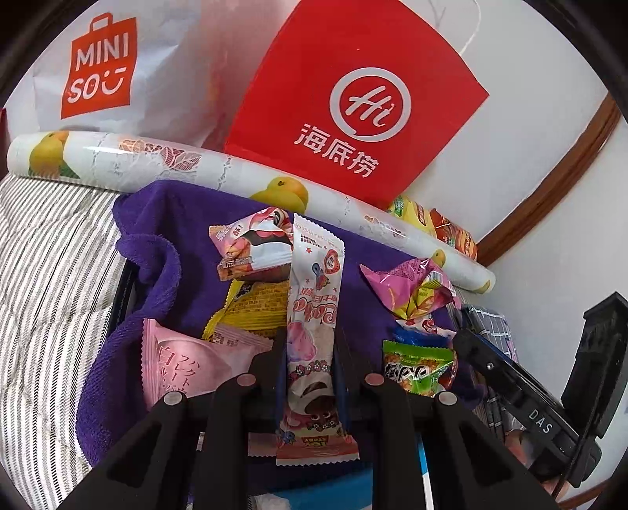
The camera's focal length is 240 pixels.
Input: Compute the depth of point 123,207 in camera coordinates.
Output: It's 15.4 cm away.
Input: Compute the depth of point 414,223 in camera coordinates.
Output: It's 36.5 cm away.
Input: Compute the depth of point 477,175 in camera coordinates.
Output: It's 39.4 cm away.
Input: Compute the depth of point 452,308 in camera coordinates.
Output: It's 35.9 cm away.
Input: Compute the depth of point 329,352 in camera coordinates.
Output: It's 10.3 cm away.
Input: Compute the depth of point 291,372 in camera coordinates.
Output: It's 9.6 cm away.
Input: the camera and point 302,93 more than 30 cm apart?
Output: Nope
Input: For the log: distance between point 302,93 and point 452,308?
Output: About 38.4 cm apart.
